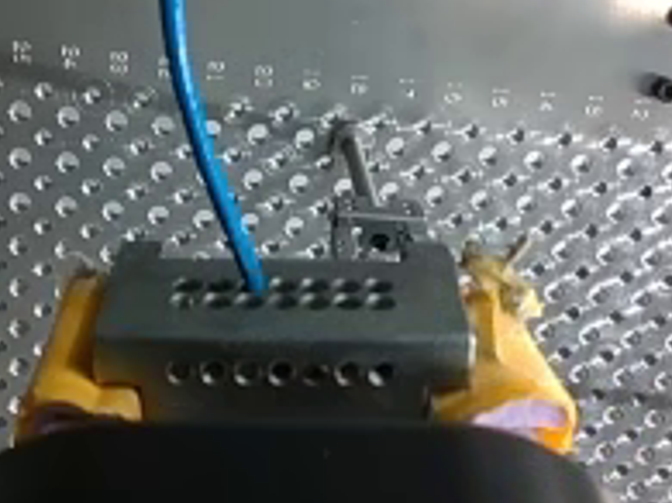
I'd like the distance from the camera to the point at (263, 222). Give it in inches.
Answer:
19.7
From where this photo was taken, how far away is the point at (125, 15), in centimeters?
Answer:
44.8
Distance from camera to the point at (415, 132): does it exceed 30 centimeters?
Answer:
Yes.
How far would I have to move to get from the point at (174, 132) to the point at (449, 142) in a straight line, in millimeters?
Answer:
127
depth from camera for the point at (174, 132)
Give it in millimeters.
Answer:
479
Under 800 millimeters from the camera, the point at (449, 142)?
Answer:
Yes.
